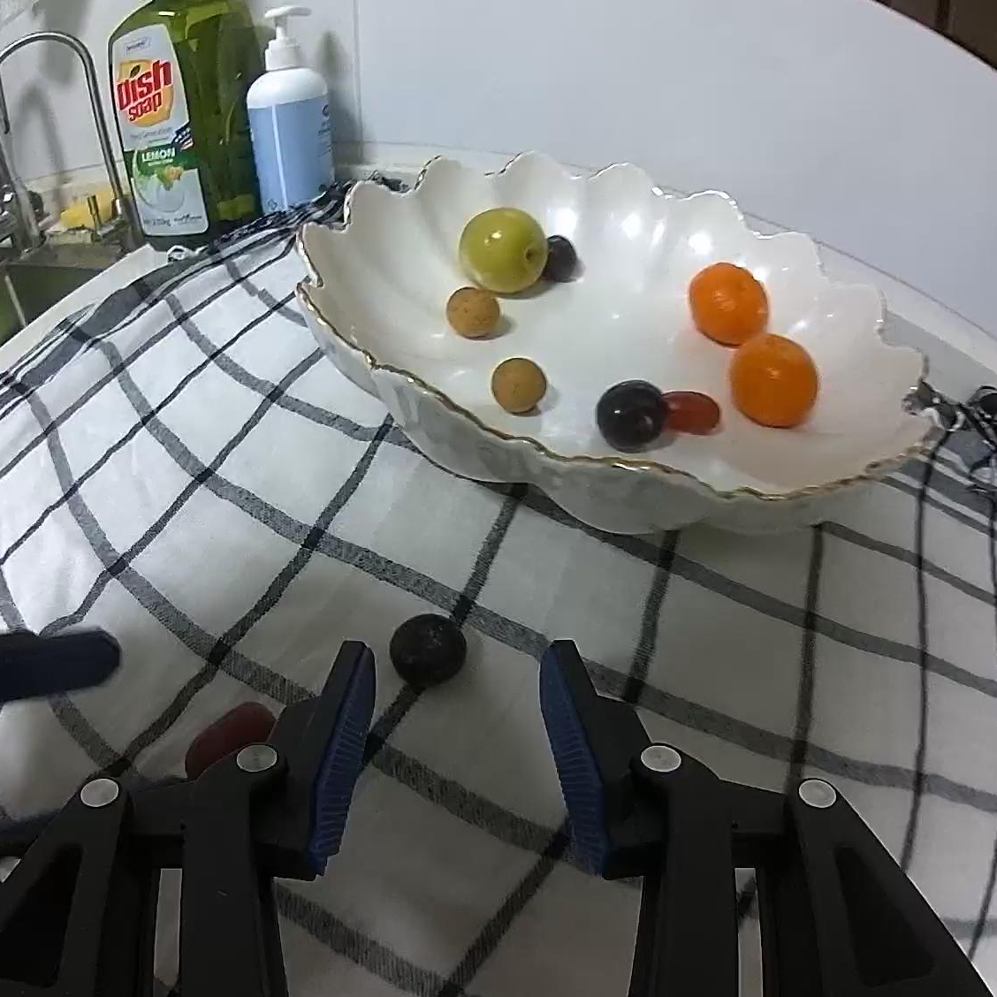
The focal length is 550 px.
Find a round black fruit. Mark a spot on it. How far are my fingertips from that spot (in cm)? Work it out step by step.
Where the fingertips would meet: pixel (461, 659), depth ≈ 12.9 cm
Round black fruit: pixel (427, 649), depth ≈ 15.4 cm
Ahead = object depth - fingertip depth = 15.4 - 12.9 = 2.5 cm
Right of the fingertips ≈ -1.0 cm
Down from the fingertips ≈ 0.4 cm
Distance = √(ahead² + right² + down²) = √(2.5² + (-1.0)² + 0.4²) = 2.7 cm
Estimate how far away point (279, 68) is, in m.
0.277
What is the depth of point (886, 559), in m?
0.188
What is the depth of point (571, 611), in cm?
17.5
